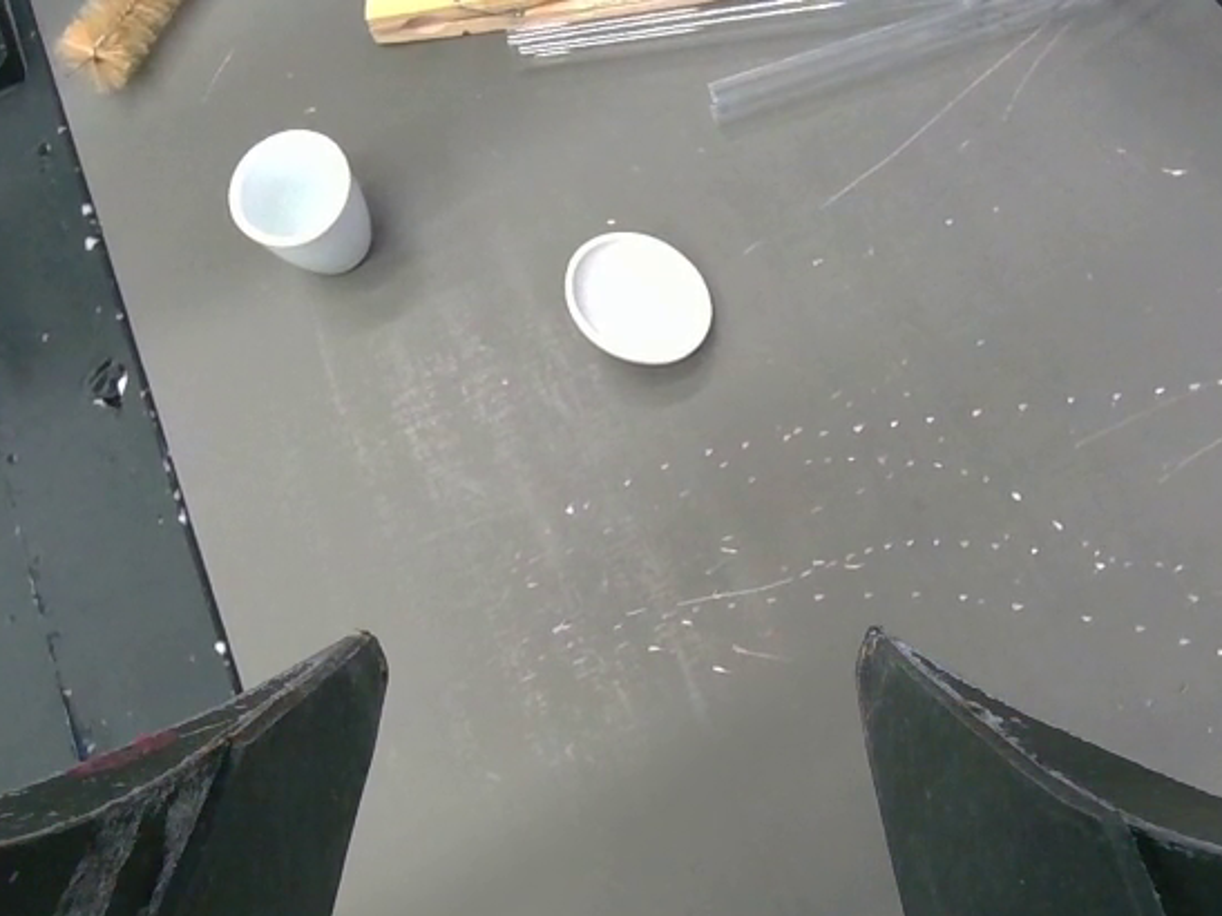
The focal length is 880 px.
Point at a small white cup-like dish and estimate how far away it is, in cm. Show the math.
Pixel: (296, 199)
Endpoints: (278, 256), (334, 144)
Span in the image = √((334 - 278)² + (256 - 144)²) = 125 px
Physical span ≈ 4.6 cm
Depth = focal length × physical span / span in the image = 880 × 4.6 / 125 = 32.4 cm
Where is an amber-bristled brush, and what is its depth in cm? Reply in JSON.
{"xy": [108, 45], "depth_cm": 36.0}
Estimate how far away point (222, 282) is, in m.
0.348
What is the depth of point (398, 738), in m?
0.298
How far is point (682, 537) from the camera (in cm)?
29.9
